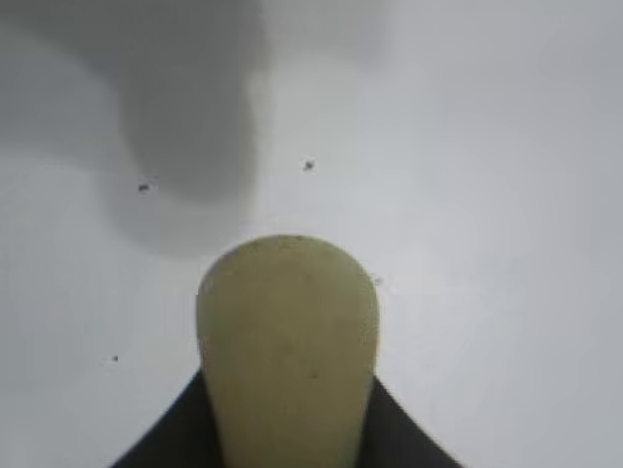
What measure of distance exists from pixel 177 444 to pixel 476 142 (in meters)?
0.14

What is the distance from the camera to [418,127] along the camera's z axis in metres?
0.19

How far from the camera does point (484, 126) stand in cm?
19.2

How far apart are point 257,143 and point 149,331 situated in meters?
0.07

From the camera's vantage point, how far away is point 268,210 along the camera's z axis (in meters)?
0.19

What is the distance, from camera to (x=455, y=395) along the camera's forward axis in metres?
0.23

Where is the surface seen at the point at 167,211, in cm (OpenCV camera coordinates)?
(-4.3, -0.7, 19.2)

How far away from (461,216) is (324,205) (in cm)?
4.3

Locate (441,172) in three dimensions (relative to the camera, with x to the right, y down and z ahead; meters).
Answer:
(0.039, -0.019, 0.196)

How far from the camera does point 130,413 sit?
21.9 cm

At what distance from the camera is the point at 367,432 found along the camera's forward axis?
87 millimetres

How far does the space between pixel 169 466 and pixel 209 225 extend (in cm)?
12.2

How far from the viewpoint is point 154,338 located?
208 millimetres

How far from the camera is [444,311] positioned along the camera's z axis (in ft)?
0.70

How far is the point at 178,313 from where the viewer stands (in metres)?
0.20

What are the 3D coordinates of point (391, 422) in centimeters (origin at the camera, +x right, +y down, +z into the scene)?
(1.1, 2.6, 9.0)

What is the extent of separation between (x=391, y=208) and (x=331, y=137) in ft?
0.10

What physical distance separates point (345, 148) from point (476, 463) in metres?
0.13
